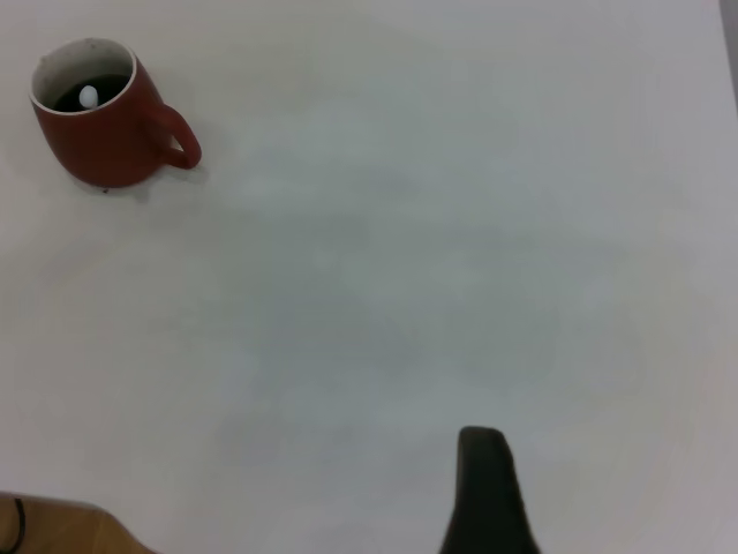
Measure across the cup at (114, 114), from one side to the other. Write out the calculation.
True size ≈ 9.8 cm
Edge pixels: (57, 159), (153, 85)
Apparent size = sqrt((153 - 57)^2 + (159 - 85)^2) = 121 px
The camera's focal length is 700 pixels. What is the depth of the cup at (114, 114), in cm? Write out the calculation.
Depth = focal length * true size / apparent size = 700 * 9.8 / 121 = 56.7 cm
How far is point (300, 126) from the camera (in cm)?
60.3
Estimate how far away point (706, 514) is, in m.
0.445
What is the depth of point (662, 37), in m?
0.648
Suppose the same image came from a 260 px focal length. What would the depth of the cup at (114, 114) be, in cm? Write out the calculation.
Depth = focal length * true size / apparent size = 260 * 9.8 / 121 = 21.1 cm
